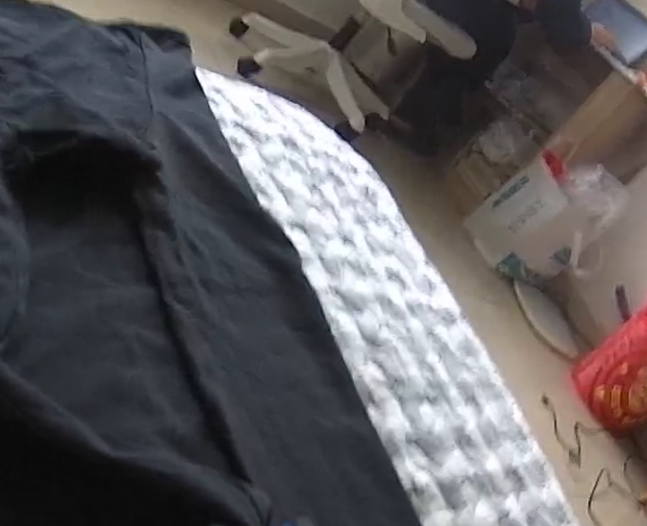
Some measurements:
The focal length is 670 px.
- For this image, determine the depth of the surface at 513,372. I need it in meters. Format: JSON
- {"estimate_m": 1.567}
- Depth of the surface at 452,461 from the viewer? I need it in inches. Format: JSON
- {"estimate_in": 13.3}
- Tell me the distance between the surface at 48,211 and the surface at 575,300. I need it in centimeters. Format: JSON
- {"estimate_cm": 195.3}
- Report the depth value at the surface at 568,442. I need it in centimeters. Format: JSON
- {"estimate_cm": 150.6}
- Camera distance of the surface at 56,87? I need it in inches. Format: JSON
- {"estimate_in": 12.9}
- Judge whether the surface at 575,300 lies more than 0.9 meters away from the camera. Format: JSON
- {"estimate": true}
